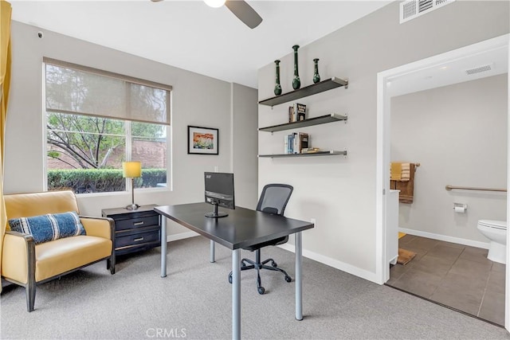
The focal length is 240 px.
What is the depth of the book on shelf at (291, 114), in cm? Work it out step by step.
Opposite edges: (291, 106), (291, 122)
True size ≈ 21.6 cm
Size in pixels = 122 - 106 = 16 px
Distance = focal length × true size / size in pixels = 240 × 21.6 / 16 = 324.0 cm
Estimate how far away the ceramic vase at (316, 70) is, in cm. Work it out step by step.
Opposite edges: (316, 58), (316, 83)
True size ≈ 29.6 cm
Size in pixels = 83 - 58 = 25 px
Distance = focal length × true size / size in pixels = 240 × 29.6 / 25 = 284.2 cm
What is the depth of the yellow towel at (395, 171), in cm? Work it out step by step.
Opposite edges: (396, 162), (396, 180)
True size ≈ 31.8 cm
Size in pixels = 180 - 162 = 18 px
Distance = focal length × true size / size in pixels = 240 × 31.8 / 18 = 424.0 cm
